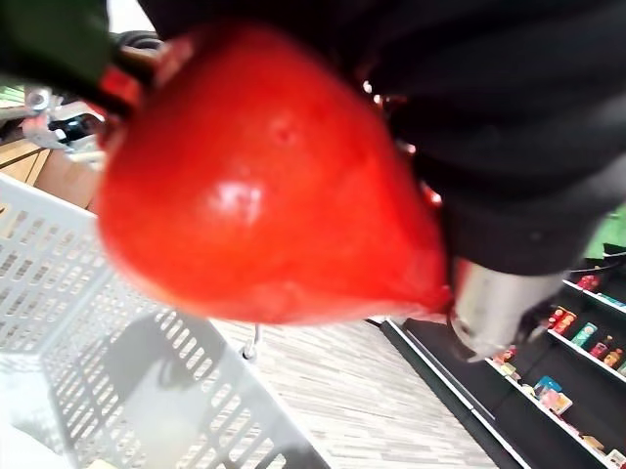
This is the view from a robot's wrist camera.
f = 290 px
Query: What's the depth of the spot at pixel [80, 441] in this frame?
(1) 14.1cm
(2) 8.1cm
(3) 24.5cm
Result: 3
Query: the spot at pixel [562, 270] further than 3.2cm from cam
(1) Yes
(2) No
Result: 1
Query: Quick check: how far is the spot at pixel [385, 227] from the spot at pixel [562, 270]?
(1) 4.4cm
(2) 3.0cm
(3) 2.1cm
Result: 1
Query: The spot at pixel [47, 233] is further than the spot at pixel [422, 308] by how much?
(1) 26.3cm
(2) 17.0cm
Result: 2
